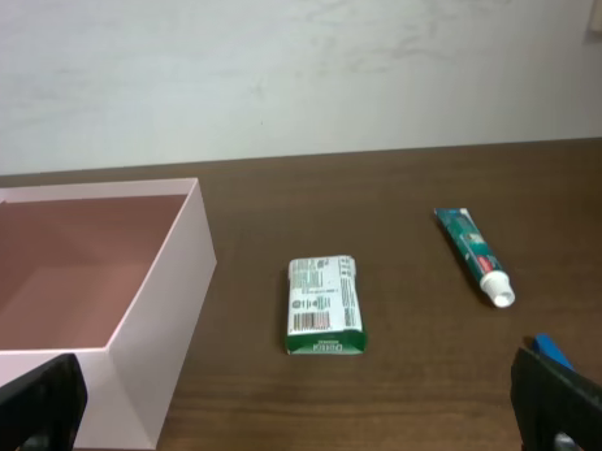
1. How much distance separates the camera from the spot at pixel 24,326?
35.6 cm
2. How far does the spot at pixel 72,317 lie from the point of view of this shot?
36.2 cm
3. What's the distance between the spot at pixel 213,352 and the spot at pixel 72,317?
14.3 cm
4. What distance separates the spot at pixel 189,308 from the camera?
32.8 cm
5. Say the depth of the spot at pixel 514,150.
58.0 cm
